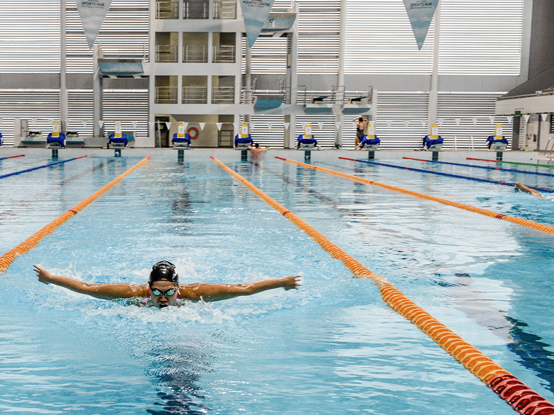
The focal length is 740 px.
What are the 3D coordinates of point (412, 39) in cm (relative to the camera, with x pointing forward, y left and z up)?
(3028, -528, 669)

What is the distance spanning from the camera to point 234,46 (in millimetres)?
27688

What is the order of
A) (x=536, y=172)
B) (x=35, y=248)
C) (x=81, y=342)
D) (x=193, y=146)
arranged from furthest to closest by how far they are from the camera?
(x=193, y=146) > (x=536, y=172) > (x=35, y=248) > (x=81, y=342)

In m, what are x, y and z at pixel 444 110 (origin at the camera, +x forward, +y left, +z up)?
(31.07, -6.67, 3.94)

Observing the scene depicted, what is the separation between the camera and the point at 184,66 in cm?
2705

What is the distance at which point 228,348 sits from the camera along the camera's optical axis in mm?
3234

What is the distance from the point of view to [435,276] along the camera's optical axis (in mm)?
5013

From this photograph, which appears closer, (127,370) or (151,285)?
(127,370)

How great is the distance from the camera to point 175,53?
89.9 feet

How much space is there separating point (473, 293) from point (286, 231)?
8.85 ft

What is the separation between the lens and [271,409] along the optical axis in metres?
2.54

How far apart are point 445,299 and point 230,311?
4.16 feet

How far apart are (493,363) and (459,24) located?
29389mm

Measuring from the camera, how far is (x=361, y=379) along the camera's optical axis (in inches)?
115

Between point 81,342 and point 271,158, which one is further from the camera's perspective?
point 271,158

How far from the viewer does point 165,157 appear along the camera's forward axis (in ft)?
76.6

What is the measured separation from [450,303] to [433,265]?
119 cm

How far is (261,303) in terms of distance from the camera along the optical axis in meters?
4.11

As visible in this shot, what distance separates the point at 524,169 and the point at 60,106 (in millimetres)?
18495

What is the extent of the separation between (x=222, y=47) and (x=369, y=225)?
845 inches

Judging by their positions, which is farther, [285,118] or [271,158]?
[285,118]

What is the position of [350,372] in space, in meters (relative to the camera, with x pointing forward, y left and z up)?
(2.99, -0.29, -0.65)

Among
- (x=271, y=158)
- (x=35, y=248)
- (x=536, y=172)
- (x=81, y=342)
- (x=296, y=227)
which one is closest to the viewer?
(x=81, y=342)
